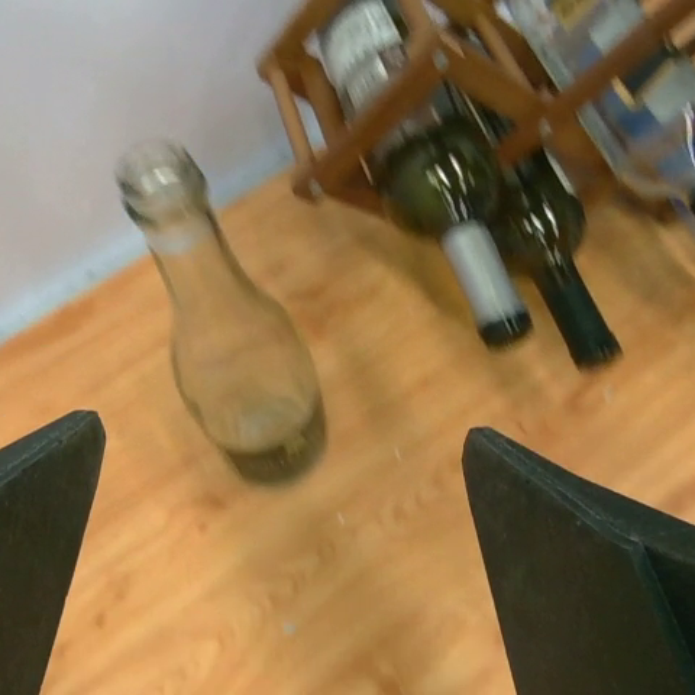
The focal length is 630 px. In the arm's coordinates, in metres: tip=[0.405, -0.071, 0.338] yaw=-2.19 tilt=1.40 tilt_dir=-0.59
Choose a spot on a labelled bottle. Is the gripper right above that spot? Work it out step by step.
Labelled bottle: at (239, 355)
Spot straight below the gripper: (364, 615)
Error right in the image ≈ -0.047 m
Error up in the image ≈ 0.099 m
Image right, in the arm's axes = (cos(yaw), sin(yaw)) = (cos(-2.19), sin(-2.19)) = (-0.580, -0.814)
Image up, in the arm's axes = (-sin(yaw), cos(yaw)) = (0.814, -0.580)
Move = error right × image right + error up × image up = -0.047 × (-0.580, -0.814) + 0.099 × (0.814, -0.580) = (0.108, -0.019) m
Goal = tip + move = (0.405, -0.071) + (0.108, -0.019) = (0.513, -0.090) m
Length of the move = √(0.108² + (-0.019)²) = 0.110 m
Lined up (within 0.02 m)? 0.110 ≥ 0.02, so no
